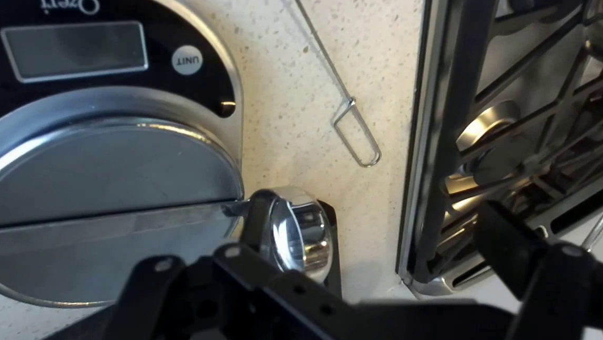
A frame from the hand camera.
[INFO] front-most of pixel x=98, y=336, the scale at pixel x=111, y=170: the scale at pixel x=111, y=170
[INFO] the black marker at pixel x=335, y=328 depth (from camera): no black marker in view
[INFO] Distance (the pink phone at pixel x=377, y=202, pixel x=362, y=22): can't see any pink phone
